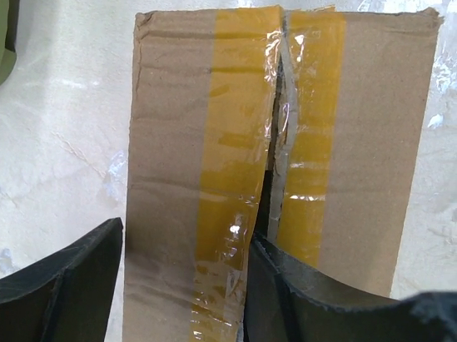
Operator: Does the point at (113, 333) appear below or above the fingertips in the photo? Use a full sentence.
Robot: The point at (113, 333) appears below the fingertips in the photo.
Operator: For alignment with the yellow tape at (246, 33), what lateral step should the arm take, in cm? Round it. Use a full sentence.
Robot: The side-to-side move that centers the gripper on the yellow tape at (246, 33) is 3 cm to the right.
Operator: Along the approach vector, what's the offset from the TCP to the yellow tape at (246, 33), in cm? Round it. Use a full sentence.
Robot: The fingertips would draw level with the yellow tape at (246, 33) after a forward move of 4 cm.
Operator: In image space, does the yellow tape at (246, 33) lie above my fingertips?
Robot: Yes.
